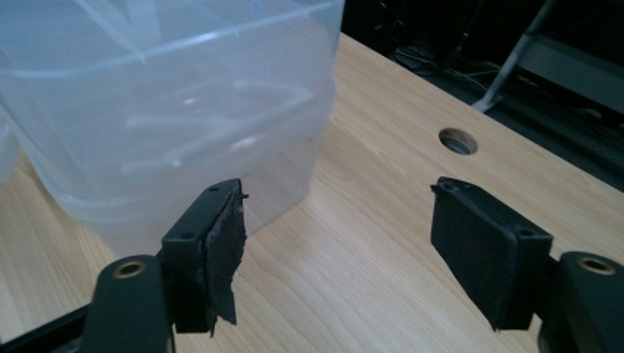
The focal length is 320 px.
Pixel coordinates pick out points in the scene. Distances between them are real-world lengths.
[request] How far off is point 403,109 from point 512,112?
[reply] 155.1 centimeters.
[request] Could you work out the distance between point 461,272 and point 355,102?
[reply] 36.2 centimeters.
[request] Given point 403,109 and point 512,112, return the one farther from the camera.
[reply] Point 512,112.
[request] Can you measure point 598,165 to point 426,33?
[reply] 118.1 centimeters.
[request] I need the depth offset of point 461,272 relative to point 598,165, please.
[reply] -135.9 centimeters.
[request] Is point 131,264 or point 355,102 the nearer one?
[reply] Point 131,264.
